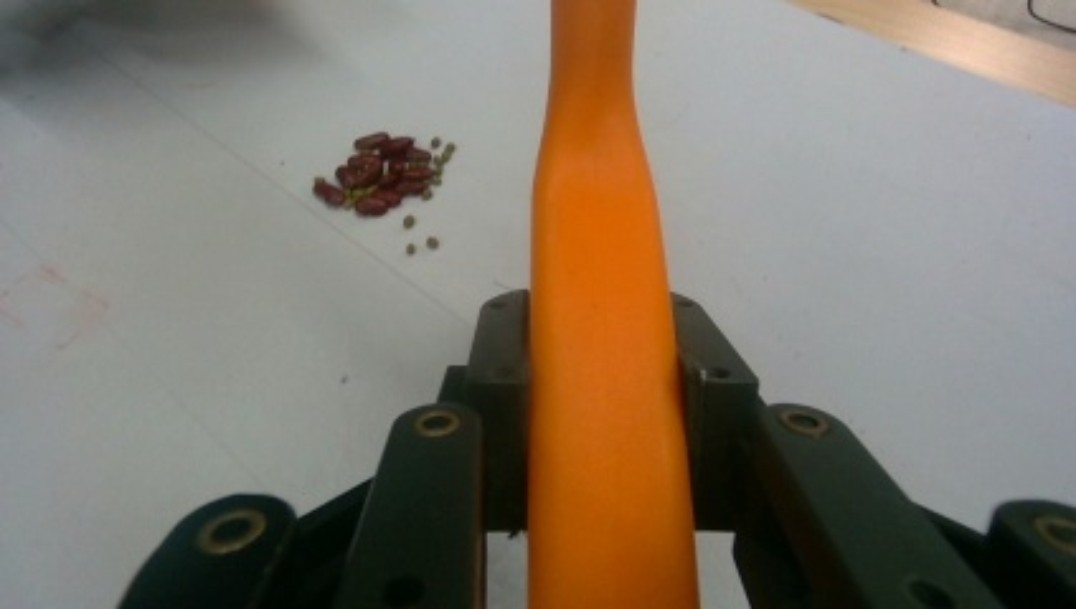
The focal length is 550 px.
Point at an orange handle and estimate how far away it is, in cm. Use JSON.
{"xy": [610, 526], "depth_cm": 7.2}
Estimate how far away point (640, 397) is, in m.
0.081
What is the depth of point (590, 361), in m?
0.084
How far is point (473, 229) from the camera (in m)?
0.249
